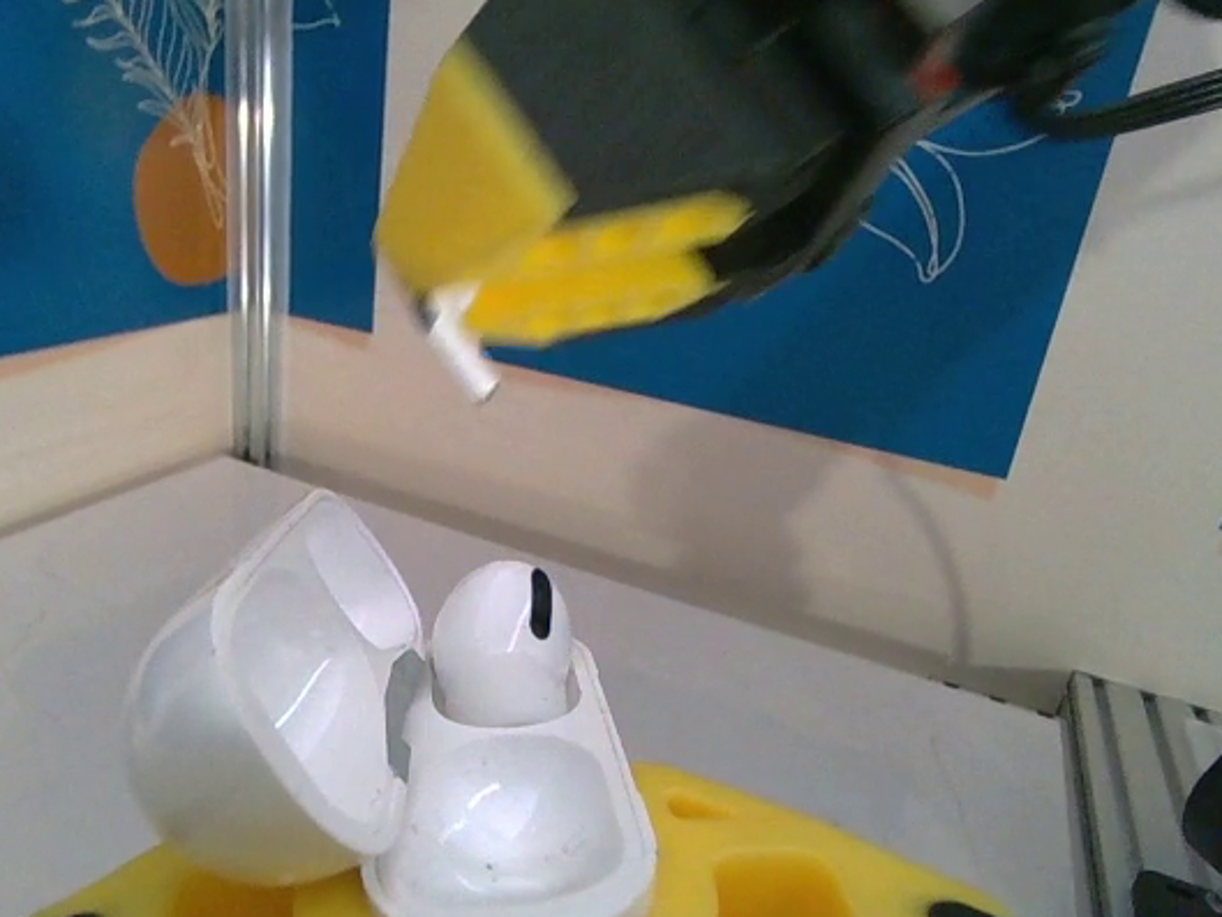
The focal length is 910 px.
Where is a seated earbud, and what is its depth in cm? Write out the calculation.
Position in the image: (504, 631)
Endpoints: (433, 644), (571, 644)
Size in pixels = 571 - 433 = 138 px
Real size ≈ 1.3 cm
Distance = focal length * real size / size in pixels = 910 * 1.3 / 138 = 8.6 cm
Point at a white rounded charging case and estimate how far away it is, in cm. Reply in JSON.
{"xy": [282, 707], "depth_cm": 6.1}
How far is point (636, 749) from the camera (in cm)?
51.0
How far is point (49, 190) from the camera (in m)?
0.663
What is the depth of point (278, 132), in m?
0.810
